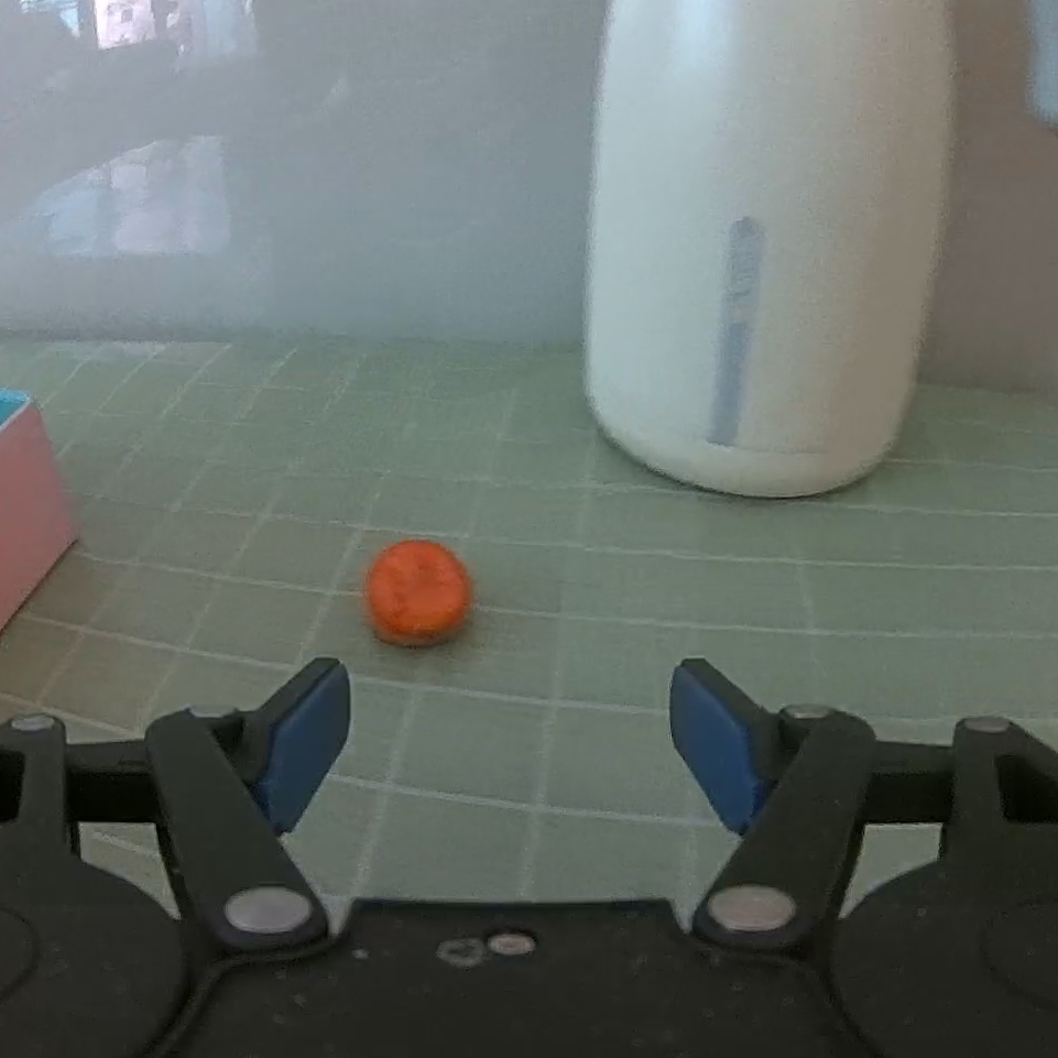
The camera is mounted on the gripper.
Prompt: If you subtract the horizontal image position of the white thermos jug from that of the orange @ x=418, y=586, measured from the left edge, is the result positive?
Response: no

Prompt: On a centred gripper, which side is a bumper pad against the white thermos jug least needed, right or left?
Response: left

